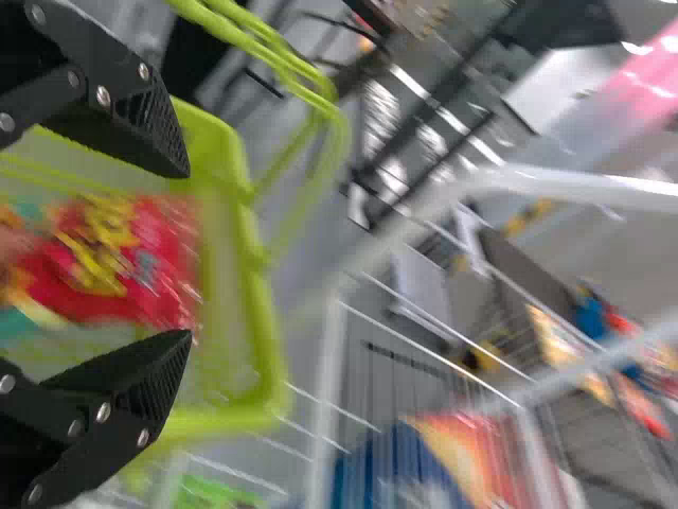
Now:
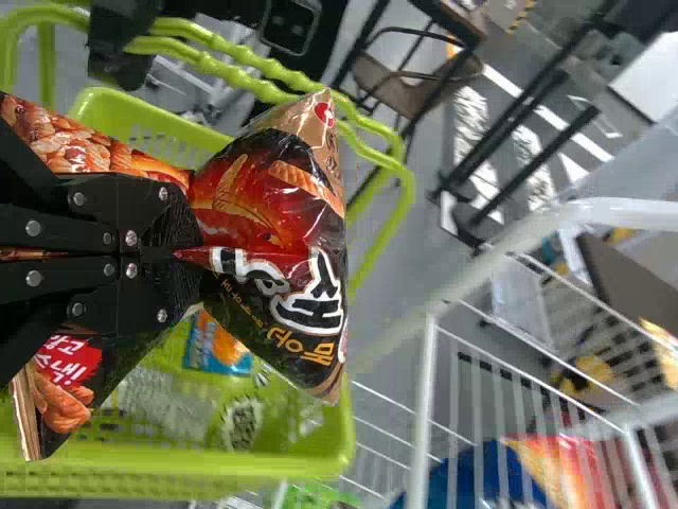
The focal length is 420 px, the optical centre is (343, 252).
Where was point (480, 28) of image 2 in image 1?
[393, 20]
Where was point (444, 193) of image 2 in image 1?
[354, 185]
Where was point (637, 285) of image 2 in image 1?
[525, 276]
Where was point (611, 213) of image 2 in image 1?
[522, 181]
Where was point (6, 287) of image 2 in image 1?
out of view
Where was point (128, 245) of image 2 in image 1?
moved
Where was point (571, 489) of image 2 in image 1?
[473, 467]
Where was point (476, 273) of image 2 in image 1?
[385, 245]
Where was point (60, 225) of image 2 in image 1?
on the gripper
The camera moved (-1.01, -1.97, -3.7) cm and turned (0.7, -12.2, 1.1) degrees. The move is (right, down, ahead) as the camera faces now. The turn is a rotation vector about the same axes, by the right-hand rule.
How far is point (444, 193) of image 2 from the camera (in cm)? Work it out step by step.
Same point in image 1: (354, 185)
Lens distortion: small
With the camera's turn undone = (354, 185) rotated by (-0.7, 12.2, -1.1) degrees = (444, 187)
Parallax in y = 187 − 193 = -6 px, too small to triangulate
Depth by eye ≈ 244.3 cm
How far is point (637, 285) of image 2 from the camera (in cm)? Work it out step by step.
Same point in image 1: (525, 276)
Lens distortion: small
With the camera's turn undone = (525, 276) rotated by (-0.7, 12.2, -1.1) degrees = (645, 280)
Parallax in x = 645 − 637 = 8 px, too small to triangulate
Depth by eye ≈ 120.5 cm
